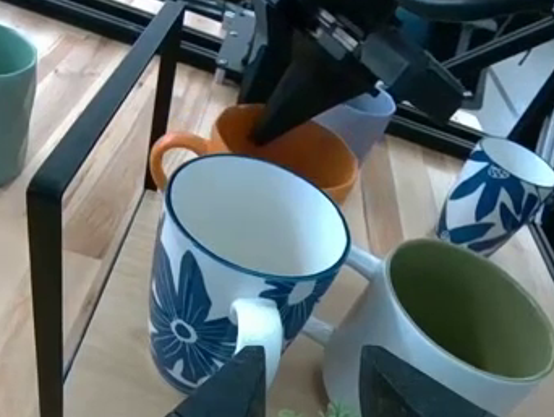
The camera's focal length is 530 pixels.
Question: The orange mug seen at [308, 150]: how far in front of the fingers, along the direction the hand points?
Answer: ~254 millimetres

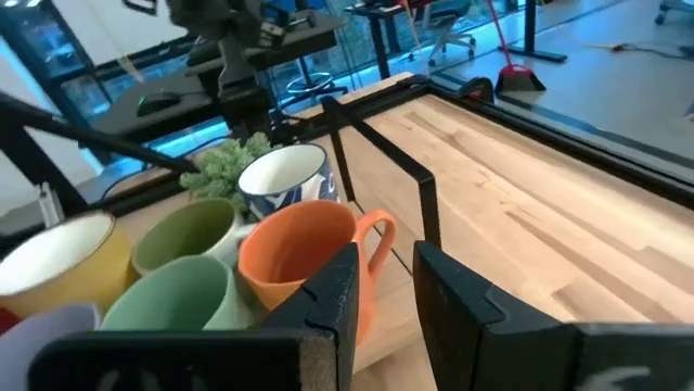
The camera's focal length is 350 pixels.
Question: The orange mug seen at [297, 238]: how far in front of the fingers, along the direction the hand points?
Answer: ~162 millimetres

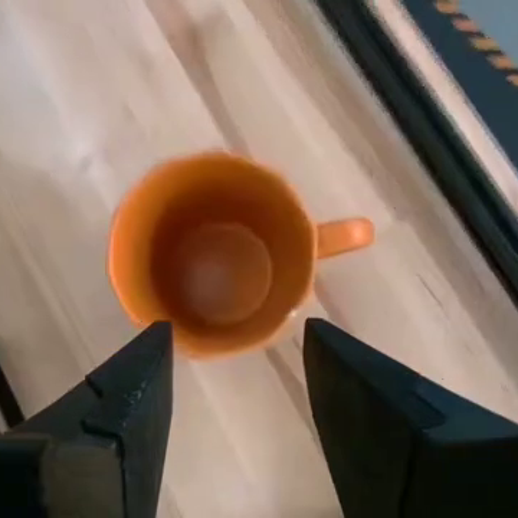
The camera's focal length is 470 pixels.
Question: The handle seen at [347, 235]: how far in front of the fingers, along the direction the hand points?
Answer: ~98 millimetres

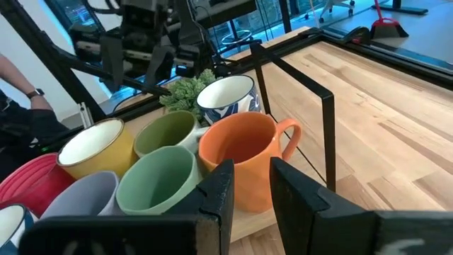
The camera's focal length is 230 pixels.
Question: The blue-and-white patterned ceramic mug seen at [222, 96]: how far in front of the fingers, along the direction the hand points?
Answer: ~234 millimetres

